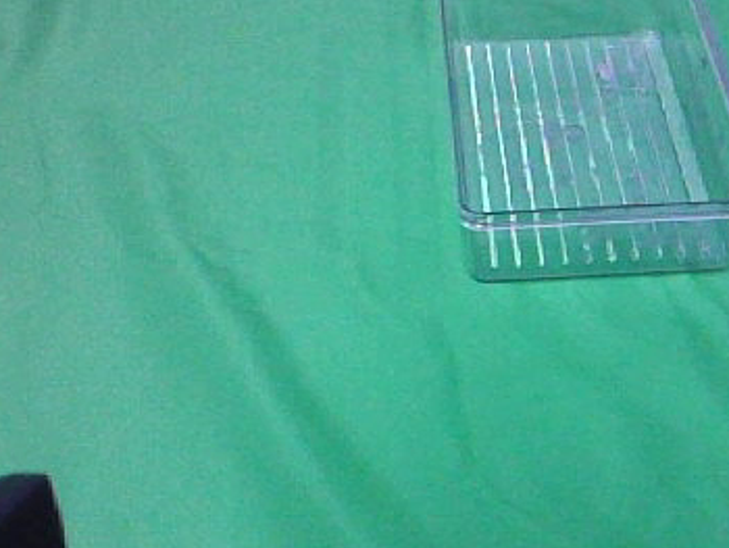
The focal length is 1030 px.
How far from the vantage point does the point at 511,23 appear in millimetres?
567

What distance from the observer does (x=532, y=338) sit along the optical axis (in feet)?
1.439

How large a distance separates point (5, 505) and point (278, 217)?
0.386m

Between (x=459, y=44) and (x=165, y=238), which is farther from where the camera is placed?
(x=459, y=44)

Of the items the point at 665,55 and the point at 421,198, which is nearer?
the point at 421,198

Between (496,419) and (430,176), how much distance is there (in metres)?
0.142

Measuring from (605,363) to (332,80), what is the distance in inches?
8.83

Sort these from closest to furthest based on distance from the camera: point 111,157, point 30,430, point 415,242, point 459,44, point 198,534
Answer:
1. point 198,534
2. point 30,430
3. point 415,242
4. point 111,157
5. point 459,44

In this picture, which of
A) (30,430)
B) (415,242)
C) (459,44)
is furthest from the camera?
(459,44)

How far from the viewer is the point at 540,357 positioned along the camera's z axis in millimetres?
432

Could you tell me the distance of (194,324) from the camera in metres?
0.455

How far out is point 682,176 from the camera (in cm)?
49.4

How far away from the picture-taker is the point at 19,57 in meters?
0.578

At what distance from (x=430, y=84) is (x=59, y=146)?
0.190 meters

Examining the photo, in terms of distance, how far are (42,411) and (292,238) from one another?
0.130 meters

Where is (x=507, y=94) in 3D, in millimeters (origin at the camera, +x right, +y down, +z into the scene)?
(76, -95, 540)

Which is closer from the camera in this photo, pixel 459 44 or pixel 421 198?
pixel 421 198

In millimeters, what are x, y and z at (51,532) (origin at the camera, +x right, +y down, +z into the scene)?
(-35, 29, 122)

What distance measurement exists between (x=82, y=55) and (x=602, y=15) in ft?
0.936

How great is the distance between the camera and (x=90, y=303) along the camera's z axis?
46.6cm

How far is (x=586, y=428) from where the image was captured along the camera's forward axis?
0.409 meters

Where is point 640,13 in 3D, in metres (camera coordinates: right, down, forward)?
(0.153, -0.145, 0.560)

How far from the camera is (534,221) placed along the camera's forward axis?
0.428 m
